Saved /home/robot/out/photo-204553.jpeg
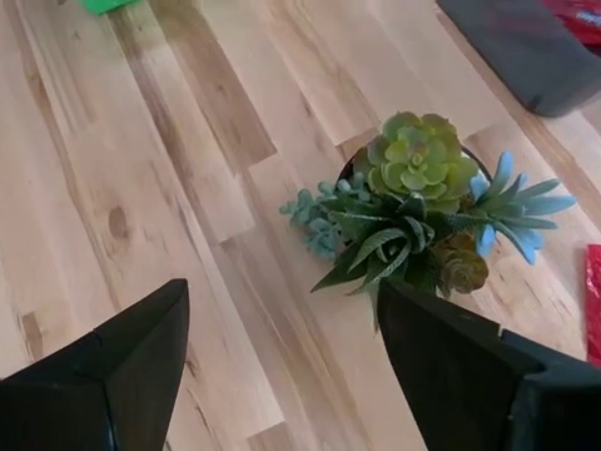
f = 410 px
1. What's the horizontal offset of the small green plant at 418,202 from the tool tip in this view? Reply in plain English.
The off-center distance of the small green plant at 418,202 from the gripper centerline is 84 millimeters to the right.
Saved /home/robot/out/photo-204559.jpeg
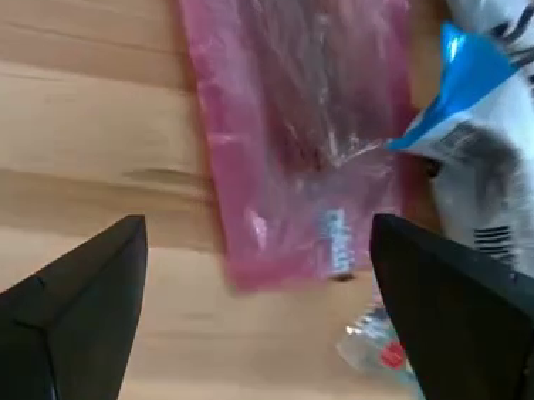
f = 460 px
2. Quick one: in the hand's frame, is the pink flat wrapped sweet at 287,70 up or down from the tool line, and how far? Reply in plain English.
Relative to where the jaws point in the wrist view, the pink flat wrapped sweet at 287,70 is 35 millimeters up.
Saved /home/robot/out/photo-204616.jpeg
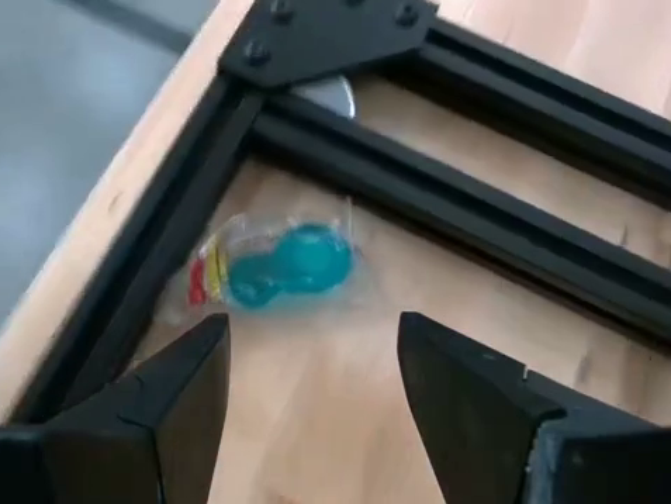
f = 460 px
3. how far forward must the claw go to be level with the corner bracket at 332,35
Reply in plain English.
The corner bracket at 332,35 lies ahead of the gripper tips, along the gripper axis, by 78 millimeters.
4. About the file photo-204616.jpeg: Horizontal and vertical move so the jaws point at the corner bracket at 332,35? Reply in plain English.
In the wrist camera view, aligning the jaws with the corner bracket at 332,35 takes a move of 8 millimeters to the right and 71 millimeters up.
